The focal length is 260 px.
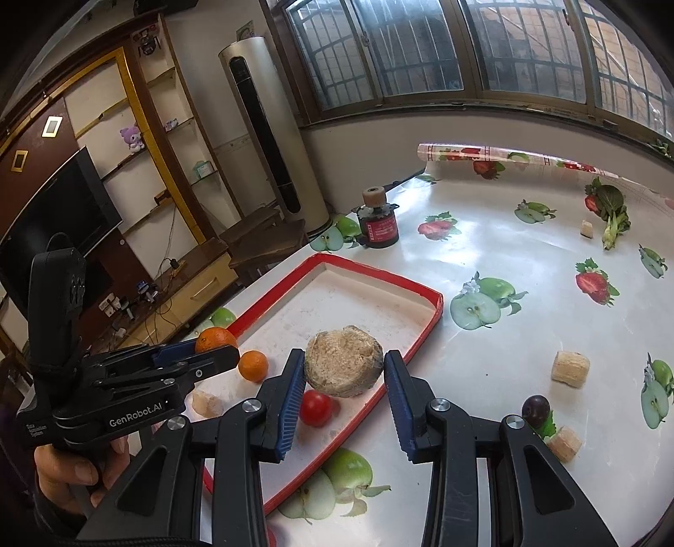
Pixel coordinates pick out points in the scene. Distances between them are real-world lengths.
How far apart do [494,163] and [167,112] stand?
2093mm

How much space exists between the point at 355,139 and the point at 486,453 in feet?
6.13

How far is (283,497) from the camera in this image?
0.15m

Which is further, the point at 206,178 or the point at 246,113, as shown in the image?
the point at 206,178

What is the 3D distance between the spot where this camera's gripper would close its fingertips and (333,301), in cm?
20.7

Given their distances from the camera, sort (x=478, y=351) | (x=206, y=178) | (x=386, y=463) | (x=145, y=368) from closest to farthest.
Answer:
1. (x=145, y=368)
2. (x=386, y=463)
3. (x=478, y=351)
4. (x=206, y=178)

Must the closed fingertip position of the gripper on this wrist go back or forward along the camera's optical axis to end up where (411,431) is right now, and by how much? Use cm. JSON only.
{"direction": "back", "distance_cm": 5.7}

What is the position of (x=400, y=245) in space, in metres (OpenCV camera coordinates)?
(0.088, -0.069, 0.393)

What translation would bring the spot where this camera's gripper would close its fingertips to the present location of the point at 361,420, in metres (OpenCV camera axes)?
(0.014, 0.075, 0.071)

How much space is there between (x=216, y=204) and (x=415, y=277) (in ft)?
6.56

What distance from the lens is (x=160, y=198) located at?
59.07 inches

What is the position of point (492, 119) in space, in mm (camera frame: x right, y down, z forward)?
(704, -811, 882)

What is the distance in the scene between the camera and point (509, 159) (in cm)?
36.8

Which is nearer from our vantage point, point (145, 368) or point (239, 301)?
point (145, 368)

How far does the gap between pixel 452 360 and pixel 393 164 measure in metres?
1.57

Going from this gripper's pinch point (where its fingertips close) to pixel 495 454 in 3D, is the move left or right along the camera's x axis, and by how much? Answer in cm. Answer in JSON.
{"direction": "right", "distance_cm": 4.8}

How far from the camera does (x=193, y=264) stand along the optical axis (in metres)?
1.66

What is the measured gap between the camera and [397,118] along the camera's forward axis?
1.25 metres

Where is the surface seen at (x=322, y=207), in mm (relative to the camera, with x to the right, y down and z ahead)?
(-178, -686, 2085)

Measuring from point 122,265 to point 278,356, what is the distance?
78.24 inches

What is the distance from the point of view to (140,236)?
150.6cm

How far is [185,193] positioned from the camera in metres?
1.58

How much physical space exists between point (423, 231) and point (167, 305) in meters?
1.67

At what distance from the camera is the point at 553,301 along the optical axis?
0.23 meters

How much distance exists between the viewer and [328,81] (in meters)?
1.58

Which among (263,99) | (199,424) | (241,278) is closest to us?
(199,424)
